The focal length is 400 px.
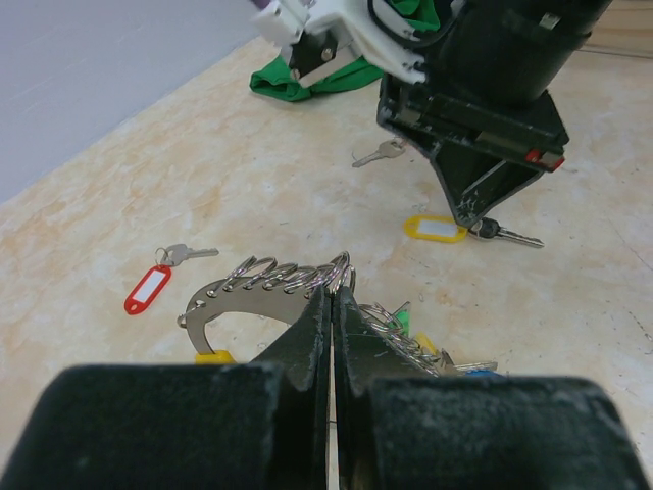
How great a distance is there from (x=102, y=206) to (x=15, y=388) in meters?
0.196

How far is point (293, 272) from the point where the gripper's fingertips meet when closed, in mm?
19

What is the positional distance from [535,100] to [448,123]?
1.74 inches

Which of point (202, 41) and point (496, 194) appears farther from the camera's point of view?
point (202, 41)

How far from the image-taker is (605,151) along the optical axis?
330mm

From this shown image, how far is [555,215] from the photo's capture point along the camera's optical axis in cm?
29.8

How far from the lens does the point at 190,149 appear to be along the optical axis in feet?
1.514

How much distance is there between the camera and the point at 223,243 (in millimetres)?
349

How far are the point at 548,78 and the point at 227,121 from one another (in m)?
0.383

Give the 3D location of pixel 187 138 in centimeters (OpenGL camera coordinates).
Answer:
(-17.4, 12.9, -47.9)

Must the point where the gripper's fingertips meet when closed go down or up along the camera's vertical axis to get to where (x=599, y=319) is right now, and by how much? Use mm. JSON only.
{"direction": "down", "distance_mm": 26}

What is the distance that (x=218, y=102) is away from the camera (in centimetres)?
52.1

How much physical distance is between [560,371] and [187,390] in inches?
9.83

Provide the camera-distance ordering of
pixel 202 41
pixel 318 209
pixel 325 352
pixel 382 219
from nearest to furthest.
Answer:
pixel 325 352, pixel 382 219, pixel 318 209, pixel 202 41

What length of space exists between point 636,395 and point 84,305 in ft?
1.295

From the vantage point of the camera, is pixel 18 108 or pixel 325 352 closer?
pixel 325 352

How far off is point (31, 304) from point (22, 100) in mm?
259

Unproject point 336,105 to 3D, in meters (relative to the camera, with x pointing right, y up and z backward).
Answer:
(0.005, 0.161, -0.459)

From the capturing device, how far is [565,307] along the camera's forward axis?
25.1 centimetres

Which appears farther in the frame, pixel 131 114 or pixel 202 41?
pixel 202 41

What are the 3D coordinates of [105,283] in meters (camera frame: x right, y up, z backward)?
(-0.199, -0.033, -0.348)

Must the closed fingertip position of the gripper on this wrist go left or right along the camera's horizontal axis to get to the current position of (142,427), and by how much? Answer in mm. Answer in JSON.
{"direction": "left", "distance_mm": 16}

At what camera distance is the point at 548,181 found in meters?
0.322

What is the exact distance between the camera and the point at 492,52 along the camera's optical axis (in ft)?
0.593

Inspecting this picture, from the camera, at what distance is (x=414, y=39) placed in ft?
0.672

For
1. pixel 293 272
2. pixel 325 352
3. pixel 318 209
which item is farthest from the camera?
pixel 318 209

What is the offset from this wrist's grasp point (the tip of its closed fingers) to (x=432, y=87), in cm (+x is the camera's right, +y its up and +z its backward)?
(4.7, 9.5, -4.1)
